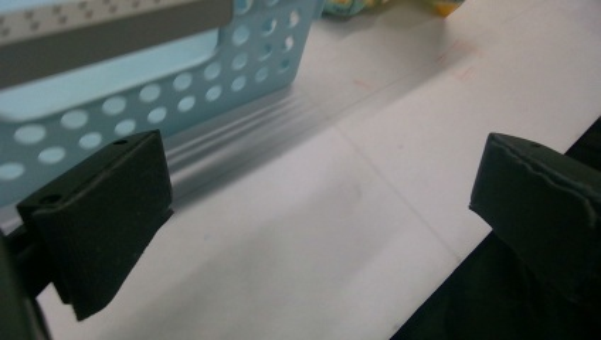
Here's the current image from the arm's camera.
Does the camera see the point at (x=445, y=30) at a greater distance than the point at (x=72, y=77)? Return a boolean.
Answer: True
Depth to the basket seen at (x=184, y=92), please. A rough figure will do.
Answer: 0.15 meters.
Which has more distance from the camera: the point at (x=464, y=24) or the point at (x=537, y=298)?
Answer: The point at (x=464, y=24).
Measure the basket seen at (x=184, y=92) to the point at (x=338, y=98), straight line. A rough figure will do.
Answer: 0.10 meters.
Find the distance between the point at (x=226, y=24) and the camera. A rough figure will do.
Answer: 0.11 meters.
